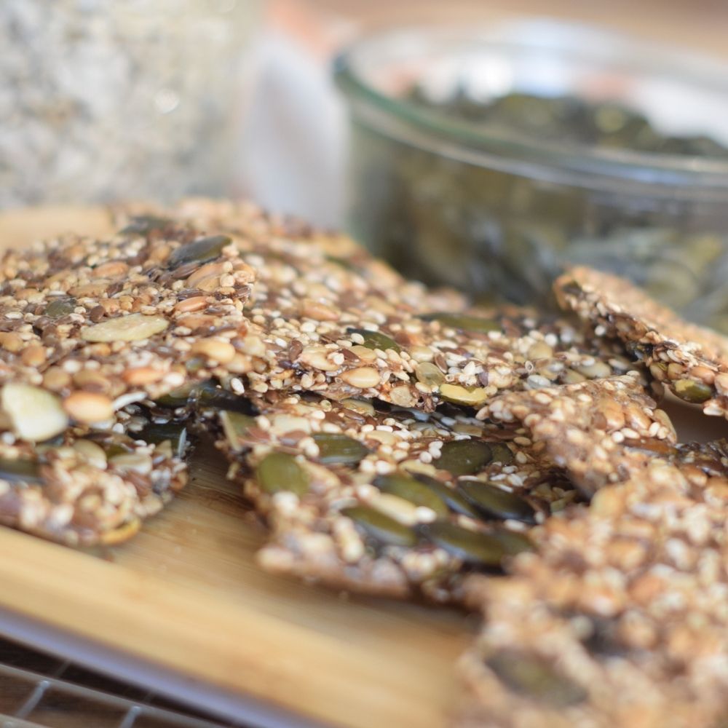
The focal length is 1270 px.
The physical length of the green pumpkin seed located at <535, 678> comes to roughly 1.2 centimeters.
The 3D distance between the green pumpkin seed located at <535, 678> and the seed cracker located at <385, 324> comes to 7.0 centimeters.
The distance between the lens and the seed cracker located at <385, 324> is 19.8 centimeters.
